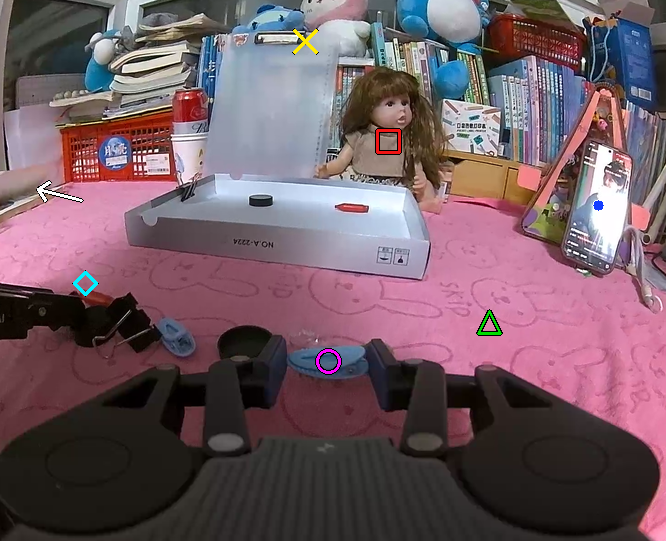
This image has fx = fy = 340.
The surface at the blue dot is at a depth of 32.0 centimetres.
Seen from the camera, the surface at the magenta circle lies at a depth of 15.2 centimetres.
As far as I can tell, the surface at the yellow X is 51.1 centimetres from the camera.
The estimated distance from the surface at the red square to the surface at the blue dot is 33.0 centimetres.
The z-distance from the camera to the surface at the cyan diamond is 23.6 centimetres.
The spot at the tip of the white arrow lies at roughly 48.5 centimetres from the camera.
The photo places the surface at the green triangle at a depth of 23.5 centimetres.
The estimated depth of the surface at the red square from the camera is 50.8 centimetres.
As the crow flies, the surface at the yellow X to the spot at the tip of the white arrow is 60.9 centimetres.
